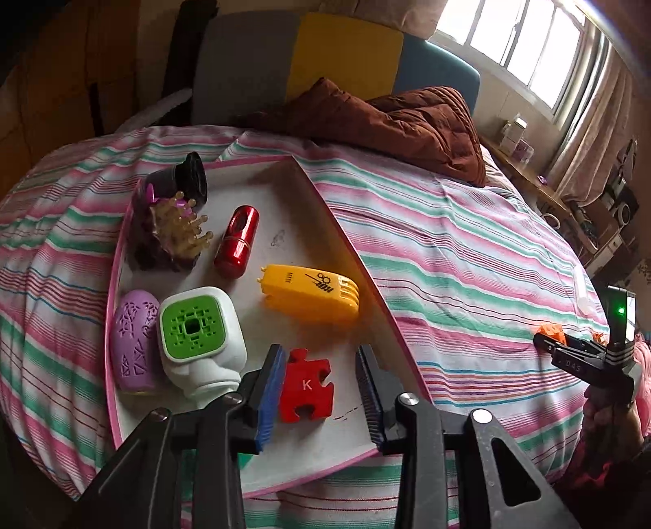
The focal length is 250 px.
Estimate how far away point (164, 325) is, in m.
0.118
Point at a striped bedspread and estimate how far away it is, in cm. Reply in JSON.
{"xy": [468, 261], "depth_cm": 28.4}
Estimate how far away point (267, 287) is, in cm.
16.4
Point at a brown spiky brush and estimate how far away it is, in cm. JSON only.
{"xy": [173, 234], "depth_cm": 15.6}
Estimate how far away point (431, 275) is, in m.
0.247
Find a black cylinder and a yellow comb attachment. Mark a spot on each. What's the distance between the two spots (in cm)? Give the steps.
Black cylinder: pixel (189, 179), depth ~ 19.9 cm
Yellow comb attachment: pixel (311, 295), depth ~ 16.2 cm
Offset in the image plane ~ 15.9 cm
Depth offset = 19.9 - 16.2 = 3.7 cm
Distance = sqrt(offset in the image plane**2 + depth offset**2) = sqrt(15.9**2 + 3.7**2) = 16.3 cm
